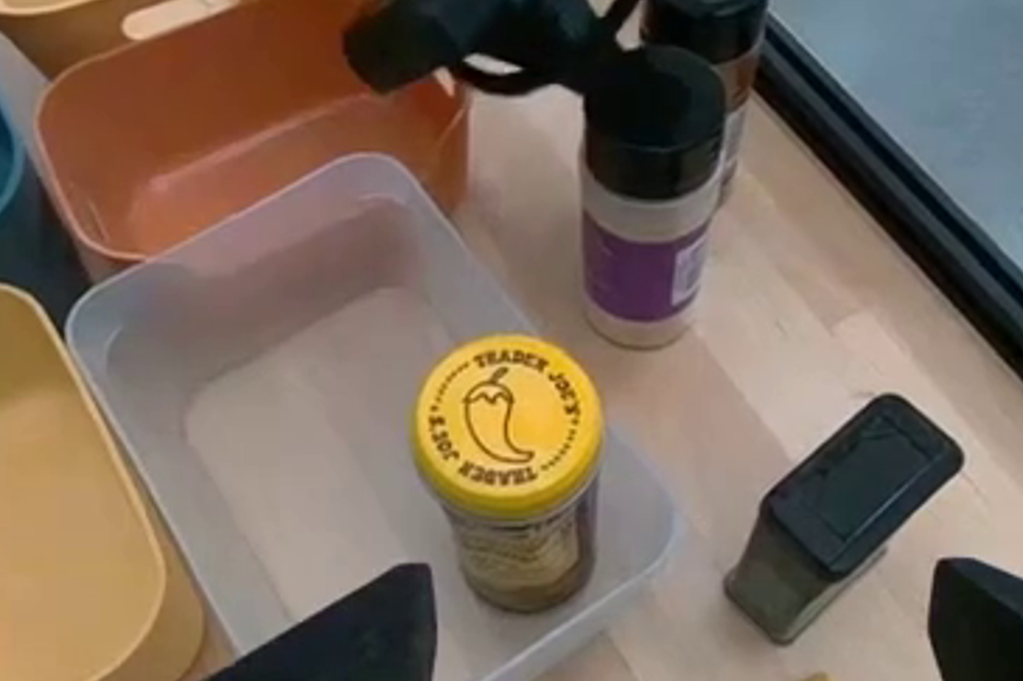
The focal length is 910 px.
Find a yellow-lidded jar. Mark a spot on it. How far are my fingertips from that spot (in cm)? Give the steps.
Where the fingertips would meet: at (679, 612), depth ≈ 10.9 cm
Yellow-lidded jar: at (508, 469), depth ≈ 22.6 cm
Forward = object depth - fingertip depth = 22.6 - 10.9 = 11.7 cm
Right of the fingertips ≈ -3.1 cm
Down from the fingertips ≈ -1.5 cm
Distance = √(forward² + right² + down²) = √(11.7² + (-3.1)² + (-1.5)²) = 12.2 cm
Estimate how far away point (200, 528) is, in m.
0.327
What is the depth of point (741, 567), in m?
0.298
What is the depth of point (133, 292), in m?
0.306
